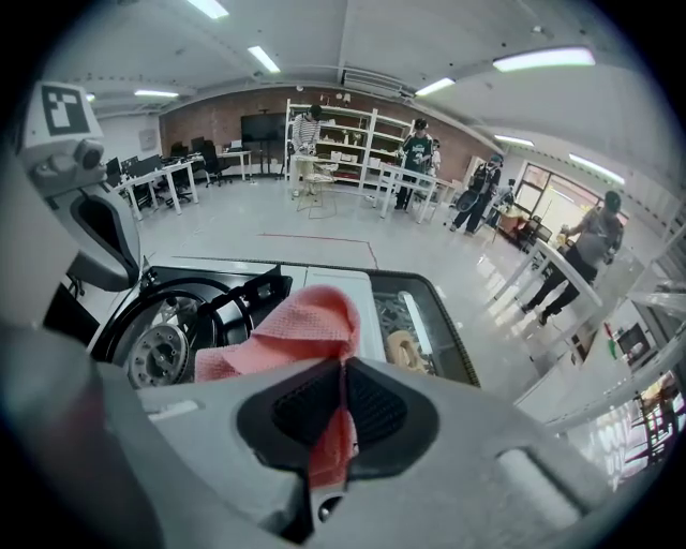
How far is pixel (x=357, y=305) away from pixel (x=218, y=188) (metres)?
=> about 4.58 meters
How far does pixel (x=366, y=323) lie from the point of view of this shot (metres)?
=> about 0.14 meters
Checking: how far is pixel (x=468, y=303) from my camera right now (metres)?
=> about 1.29 meters
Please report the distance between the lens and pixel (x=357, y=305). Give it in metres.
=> about 0.16 meters
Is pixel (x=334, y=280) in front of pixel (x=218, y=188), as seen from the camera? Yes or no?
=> yes
